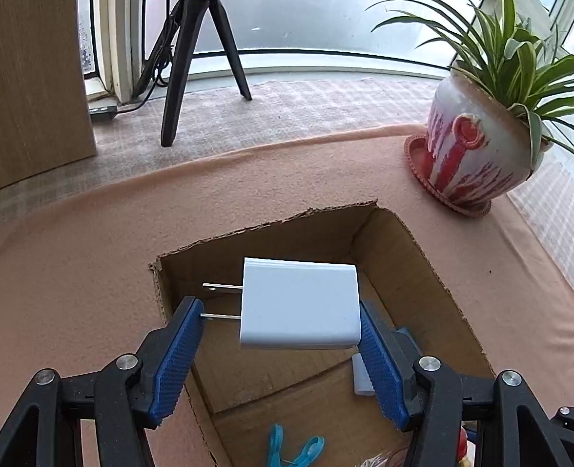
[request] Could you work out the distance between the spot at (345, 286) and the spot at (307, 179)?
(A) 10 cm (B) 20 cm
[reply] (B) 20 cm
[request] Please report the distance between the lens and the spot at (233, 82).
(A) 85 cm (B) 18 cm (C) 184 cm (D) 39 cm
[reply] (D) 39 cm
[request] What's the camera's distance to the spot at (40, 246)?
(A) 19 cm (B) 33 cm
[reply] (A) 19 cm
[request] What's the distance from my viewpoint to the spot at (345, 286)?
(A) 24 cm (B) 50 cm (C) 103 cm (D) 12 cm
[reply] (D) 12 cm
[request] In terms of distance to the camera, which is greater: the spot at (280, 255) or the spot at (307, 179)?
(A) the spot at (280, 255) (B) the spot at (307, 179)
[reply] (B) the spot at (307, 179)
